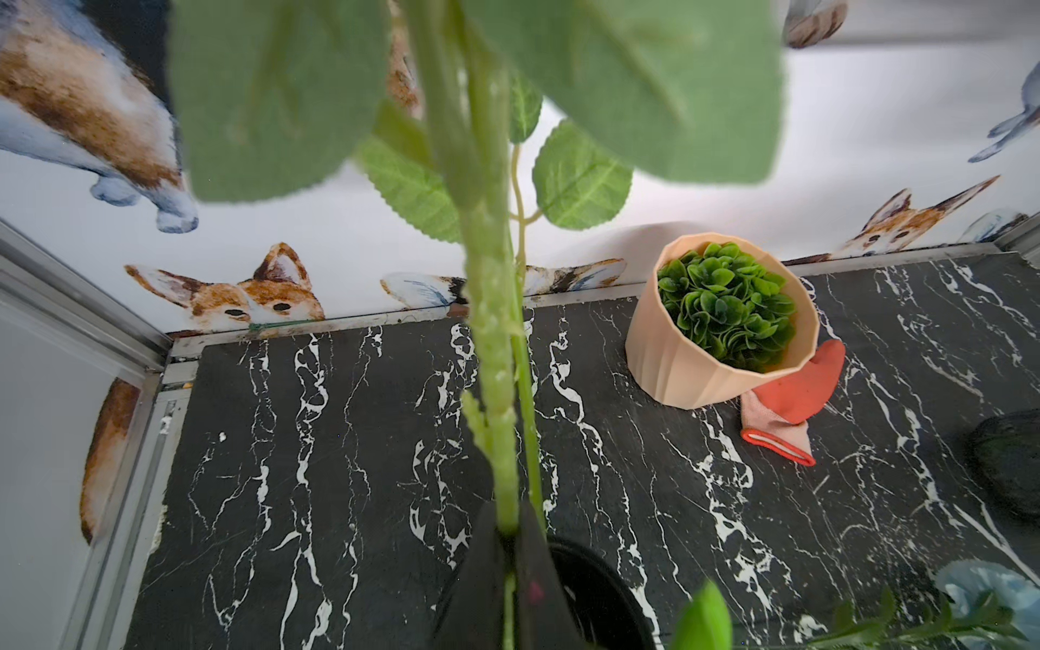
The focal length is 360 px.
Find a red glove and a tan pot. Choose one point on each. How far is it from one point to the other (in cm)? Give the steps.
Red glove: pixel (778, 407), depth ~ 36.9 cm
Tan pot: pixel (677, 371), depth ~ 30.6 cm
Offset across the image ~ 13.9 cm
Depth offset = 36.9 - 30.6 = 6.3 cm
Distance = sqrt(offset across the image**2 + depth offset**2) = sqrt(13.9**2 + 6.3**2) = 15.3 cm
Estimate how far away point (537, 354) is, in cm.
39.9
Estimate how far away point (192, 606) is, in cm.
27.7
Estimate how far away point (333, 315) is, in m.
0.41
